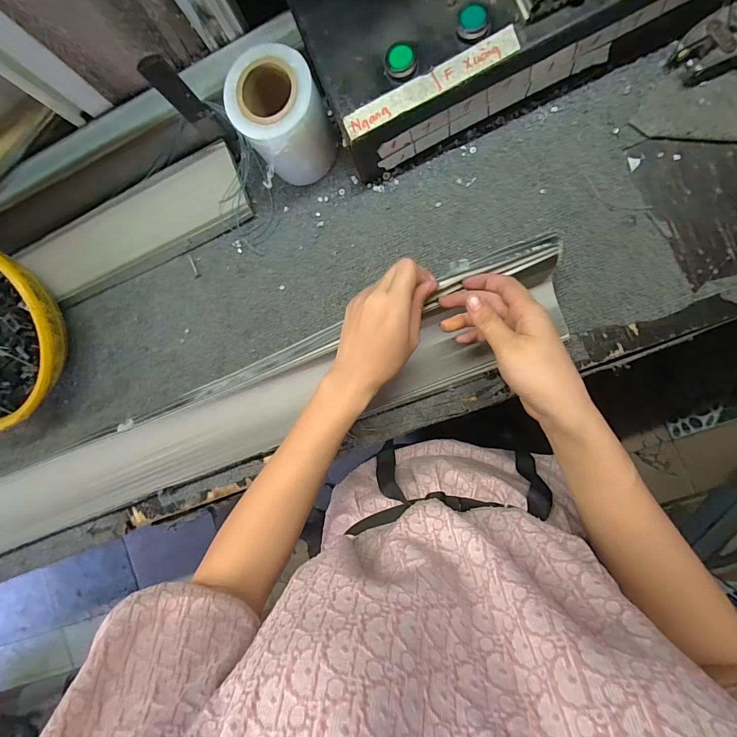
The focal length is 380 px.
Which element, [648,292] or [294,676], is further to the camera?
[648,292]

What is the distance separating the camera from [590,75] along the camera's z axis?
394 millimetres

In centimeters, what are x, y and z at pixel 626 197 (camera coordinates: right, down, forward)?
(26.8, -17.8, 39.5)

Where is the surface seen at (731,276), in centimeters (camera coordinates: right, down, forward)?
(36.3, -9.2, 38.0)

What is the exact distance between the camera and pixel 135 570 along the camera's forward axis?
4.905 ft

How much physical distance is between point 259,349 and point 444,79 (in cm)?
33.6

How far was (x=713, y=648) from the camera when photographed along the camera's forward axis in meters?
0.270

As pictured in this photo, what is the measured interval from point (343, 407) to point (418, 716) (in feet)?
0.712

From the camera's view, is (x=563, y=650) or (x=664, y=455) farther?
(x=664, y=455)

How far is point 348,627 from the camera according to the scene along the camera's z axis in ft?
0.631

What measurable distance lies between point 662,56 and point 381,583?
54.8cm

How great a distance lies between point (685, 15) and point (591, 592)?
0.527 metres

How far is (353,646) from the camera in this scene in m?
0.182

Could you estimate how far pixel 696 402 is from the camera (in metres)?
1.202

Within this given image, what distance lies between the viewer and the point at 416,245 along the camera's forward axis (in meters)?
0.432

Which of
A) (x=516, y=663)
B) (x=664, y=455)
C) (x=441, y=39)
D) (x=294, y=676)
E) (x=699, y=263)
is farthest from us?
(x=664, y=455)

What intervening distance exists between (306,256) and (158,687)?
15.76 inches

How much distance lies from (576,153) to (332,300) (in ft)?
1.002

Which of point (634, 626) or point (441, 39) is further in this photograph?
point (441, 39)

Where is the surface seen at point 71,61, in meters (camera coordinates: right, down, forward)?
(-0.276, -0.285, 0.353)

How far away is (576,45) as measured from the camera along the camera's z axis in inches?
13.89

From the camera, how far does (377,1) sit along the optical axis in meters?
0.356

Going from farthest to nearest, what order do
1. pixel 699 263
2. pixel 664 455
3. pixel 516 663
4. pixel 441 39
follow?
pixel 664 455, pixel 699 263, pixel 441 39, pixel 516 663
